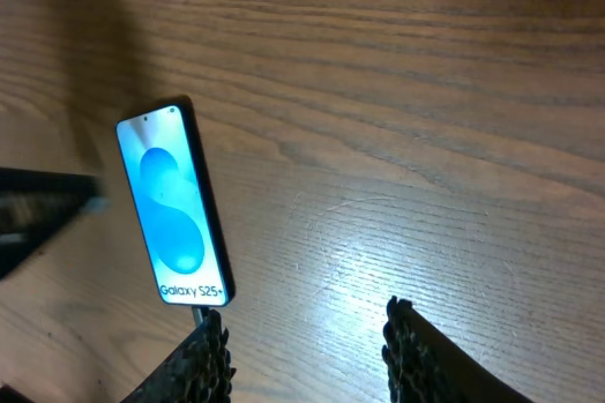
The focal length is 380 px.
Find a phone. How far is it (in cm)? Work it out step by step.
Pixel: (157, 134)
Edges: (152, 109), (198, 304)
Size in pixels = sqrt((198 - 152)^2 + (304 - 109)^2) = 200 px
Physical size ≈ 15.5 cm
Distance from the camera = focal length * physical size / size in pixels = 380 * 15.5 / 200 = 29.4 cm
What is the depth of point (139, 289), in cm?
34.2
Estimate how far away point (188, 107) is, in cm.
27.0
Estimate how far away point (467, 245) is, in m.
0.211
